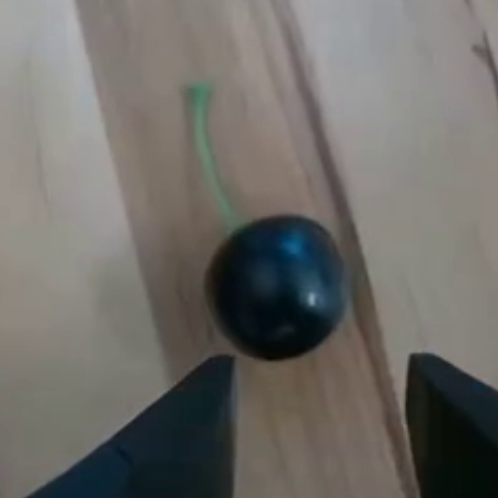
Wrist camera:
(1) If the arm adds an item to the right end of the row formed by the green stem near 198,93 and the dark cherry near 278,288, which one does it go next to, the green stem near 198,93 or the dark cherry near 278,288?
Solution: the dark cherry
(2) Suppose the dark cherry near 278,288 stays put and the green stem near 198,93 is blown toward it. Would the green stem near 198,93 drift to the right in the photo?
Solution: yes
